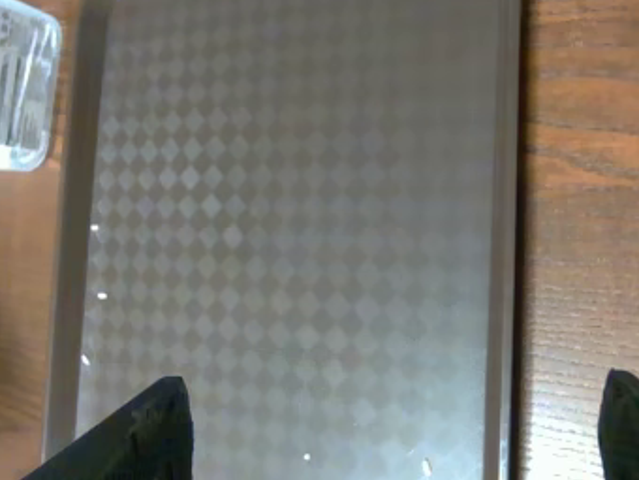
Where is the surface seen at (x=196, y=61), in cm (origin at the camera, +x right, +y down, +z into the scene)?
(-7.6, -11.2, 38.8)

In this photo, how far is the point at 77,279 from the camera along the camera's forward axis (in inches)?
16.89

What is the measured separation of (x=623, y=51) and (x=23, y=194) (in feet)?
1.34

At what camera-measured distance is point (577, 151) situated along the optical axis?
10.72 inches

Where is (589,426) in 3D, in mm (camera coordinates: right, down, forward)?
(122, 84, 268)

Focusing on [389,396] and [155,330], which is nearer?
[389,396]

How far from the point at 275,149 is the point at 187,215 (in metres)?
0.07

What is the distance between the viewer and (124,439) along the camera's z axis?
0.09m

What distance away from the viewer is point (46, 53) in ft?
1.45

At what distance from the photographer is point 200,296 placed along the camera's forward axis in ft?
1.24

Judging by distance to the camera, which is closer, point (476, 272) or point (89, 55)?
point (476, 272)

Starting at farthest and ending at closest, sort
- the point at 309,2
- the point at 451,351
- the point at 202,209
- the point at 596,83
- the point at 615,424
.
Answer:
the point at 202,209 > the point at 309,2 > the point at 451,351 > the point at 596,83 > the point at 615,424

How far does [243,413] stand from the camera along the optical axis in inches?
14.12

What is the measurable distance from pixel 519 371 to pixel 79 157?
0.32m

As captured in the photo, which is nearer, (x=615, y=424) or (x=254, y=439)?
(x=615, y=424)

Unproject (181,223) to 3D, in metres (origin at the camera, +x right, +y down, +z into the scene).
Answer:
(-0.083, -0.011, 0.388)

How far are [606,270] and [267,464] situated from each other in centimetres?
20.9

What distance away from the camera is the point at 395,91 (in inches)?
12.54

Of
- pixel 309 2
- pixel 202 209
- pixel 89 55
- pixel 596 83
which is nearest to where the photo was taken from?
pixel 596 83

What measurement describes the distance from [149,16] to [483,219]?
0.26m

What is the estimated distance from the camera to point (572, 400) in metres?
0.27

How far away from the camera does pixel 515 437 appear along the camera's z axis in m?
0.28

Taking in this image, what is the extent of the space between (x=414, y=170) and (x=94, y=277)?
0.760ft
